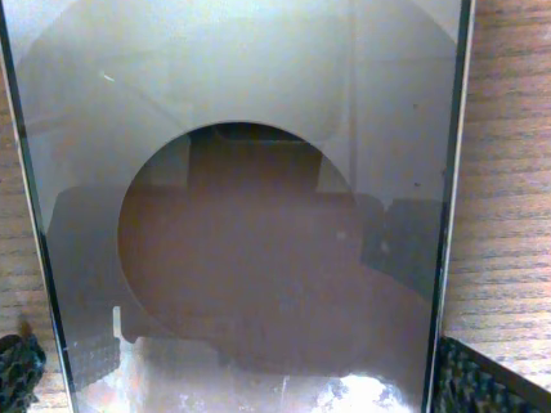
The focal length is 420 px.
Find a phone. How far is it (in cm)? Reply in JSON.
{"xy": [237, 108], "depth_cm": 7.9}
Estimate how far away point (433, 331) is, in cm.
9.3
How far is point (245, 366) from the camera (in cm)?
9.5
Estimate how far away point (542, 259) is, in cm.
8.9
